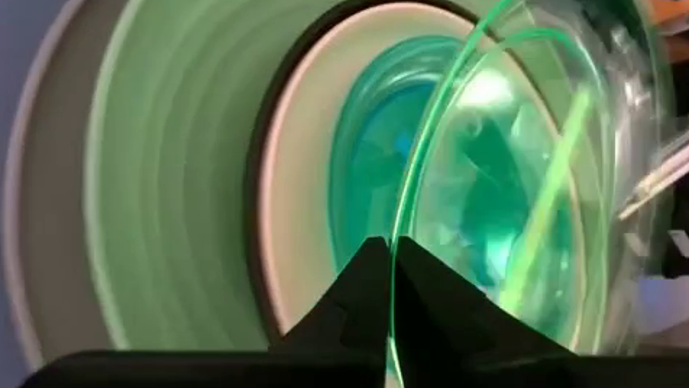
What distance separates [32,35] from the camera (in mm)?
140

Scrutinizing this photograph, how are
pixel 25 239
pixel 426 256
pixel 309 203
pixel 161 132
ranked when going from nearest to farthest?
pixel 426 256, pixel 25 239, pixel 161 132, pixel 309 203

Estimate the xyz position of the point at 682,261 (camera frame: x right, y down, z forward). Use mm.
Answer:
(360, 72, 500)

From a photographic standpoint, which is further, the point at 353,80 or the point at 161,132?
the point at 353,80

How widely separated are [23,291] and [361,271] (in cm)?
9.1

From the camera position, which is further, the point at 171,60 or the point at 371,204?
the point at 371,204

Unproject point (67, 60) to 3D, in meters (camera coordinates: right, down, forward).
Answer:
(-0.077, -0.037, 0.127)

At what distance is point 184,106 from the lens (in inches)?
5.68

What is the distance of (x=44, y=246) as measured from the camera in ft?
0.391

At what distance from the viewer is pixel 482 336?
0.207 feet

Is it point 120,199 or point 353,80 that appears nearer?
point 120,199

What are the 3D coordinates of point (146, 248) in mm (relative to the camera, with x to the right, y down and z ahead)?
(-56, 15, 132)

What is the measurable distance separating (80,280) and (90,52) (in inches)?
2.47

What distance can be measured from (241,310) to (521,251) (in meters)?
0.094

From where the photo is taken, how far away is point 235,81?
15.7cm

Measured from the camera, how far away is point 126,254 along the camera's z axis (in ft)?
0.420

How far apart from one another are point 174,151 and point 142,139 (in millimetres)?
10

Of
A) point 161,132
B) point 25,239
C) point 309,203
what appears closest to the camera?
point 25,239

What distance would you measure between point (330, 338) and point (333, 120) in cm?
11.6

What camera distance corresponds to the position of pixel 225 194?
15.2 cm

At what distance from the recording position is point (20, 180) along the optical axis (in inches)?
4.70

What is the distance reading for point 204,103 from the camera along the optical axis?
5.88 inches

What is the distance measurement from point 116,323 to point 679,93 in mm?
437
